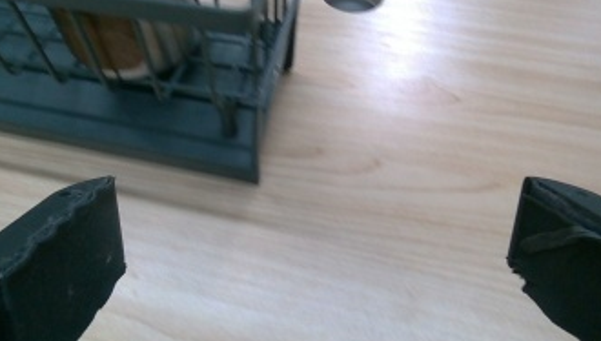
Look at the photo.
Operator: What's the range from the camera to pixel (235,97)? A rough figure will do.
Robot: 0.19 m.
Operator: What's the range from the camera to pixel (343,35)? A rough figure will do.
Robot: 0.29 m.
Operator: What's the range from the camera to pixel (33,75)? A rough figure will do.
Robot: 0.22 m.
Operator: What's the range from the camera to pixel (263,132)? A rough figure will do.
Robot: 0.23 m.
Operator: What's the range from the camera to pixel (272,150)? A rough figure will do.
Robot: 0.23 m.
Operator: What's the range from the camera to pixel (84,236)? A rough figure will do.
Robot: 0.07 m.
